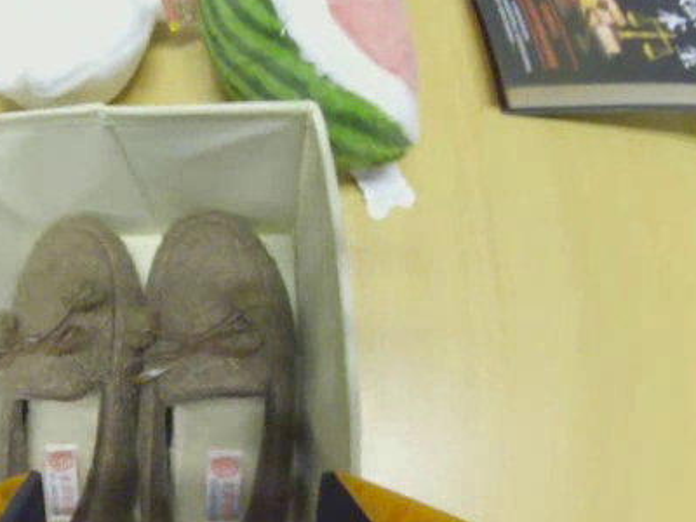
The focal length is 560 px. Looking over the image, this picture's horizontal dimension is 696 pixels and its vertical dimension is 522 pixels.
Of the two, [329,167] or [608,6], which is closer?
[329,167]

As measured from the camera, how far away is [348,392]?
0.183 meters

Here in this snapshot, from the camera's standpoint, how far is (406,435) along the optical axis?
1.122ft

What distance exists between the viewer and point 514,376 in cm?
36.5

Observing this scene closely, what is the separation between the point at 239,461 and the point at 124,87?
1.160 ft

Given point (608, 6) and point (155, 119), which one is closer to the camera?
point (155, 119)

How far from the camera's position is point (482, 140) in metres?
0.448

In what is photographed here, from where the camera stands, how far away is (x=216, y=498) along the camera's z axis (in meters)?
0.286

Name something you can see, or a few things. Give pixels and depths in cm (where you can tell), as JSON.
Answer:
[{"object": "pale wooden tabletop", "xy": [602, 336], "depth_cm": 38.5}, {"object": "books", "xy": [679, 66]}]

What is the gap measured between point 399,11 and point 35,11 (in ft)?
0.884

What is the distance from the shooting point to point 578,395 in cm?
36.4

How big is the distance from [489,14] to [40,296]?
457 millimetres

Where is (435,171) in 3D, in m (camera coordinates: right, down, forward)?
(0.071, -0.078, 0.430)

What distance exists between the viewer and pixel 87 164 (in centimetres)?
26.2

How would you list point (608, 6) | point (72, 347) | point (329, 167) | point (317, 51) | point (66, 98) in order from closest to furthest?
point (329, 167) → point (72, 347) → point (317, 51) → point (66, 98) → point (608, 6)

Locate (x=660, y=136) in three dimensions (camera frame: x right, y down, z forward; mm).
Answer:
(318, -130, 476)

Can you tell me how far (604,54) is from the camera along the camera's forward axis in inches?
16.49

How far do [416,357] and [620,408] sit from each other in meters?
0.167
